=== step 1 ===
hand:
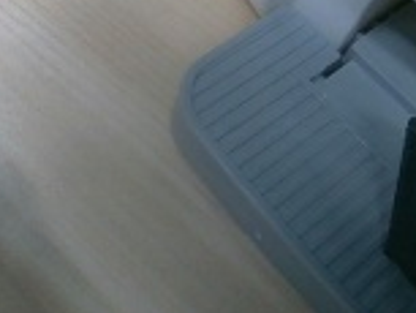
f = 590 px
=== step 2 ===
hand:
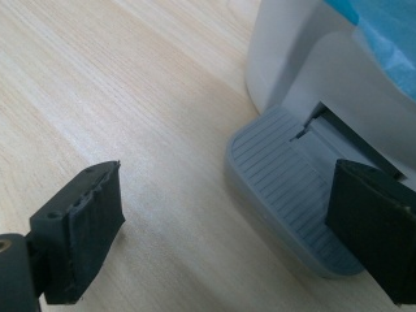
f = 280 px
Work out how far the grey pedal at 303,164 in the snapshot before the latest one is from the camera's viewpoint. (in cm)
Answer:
Approximately 11.6 cm
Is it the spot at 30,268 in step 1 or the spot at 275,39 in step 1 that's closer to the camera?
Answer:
The spot at 30,268 in step 1
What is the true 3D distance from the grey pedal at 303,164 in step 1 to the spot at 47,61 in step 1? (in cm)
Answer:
Approximately 5.7 cm
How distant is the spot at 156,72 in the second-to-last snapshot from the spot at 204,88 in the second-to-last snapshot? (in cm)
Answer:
Approximately 1.7 cm
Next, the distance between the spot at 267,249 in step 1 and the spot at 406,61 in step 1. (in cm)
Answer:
Approximately 4.8 cm
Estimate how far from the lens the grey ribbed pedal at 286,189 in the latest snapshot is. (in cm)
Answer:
Approximately 9.7 cm
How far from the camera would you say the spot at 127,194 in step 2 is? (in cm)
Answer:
Approximately 11.6 cm
